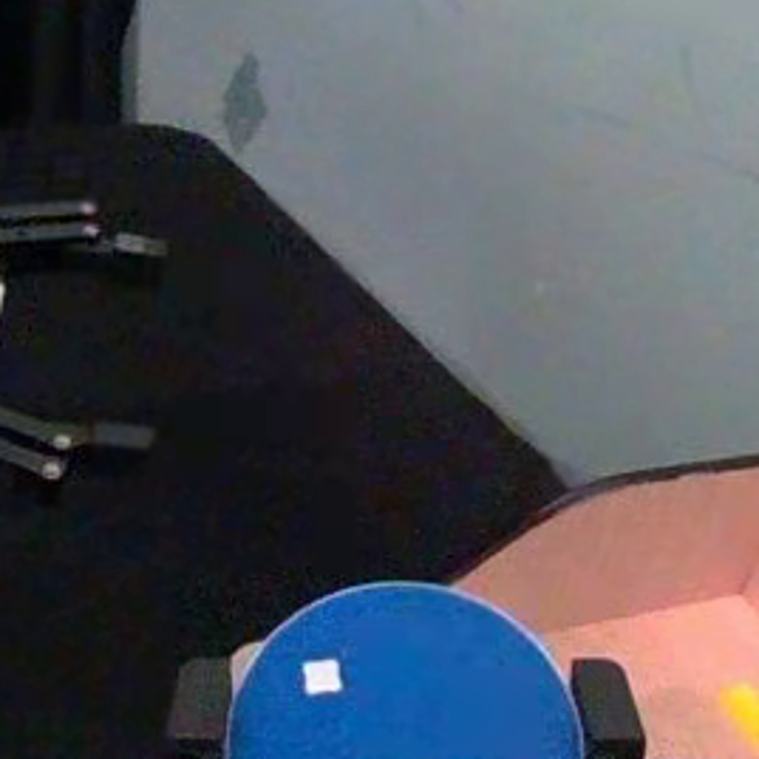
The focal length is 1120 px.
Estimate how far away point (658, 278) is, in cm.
47.9
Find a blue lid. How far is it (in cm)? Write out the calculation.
Position in the image: (403, 751)
Opposite edges: (227, 753), (581, 753)
Size in pixels = 581 - 227 = 354 px
True size ≈ 4.6 cm
Distance = focal length × true size / size in pixels = 1120 × 4.6 / 354 = 14.6 cm
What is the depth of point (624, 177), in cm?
48.8
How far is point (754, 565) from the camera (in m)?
0.356
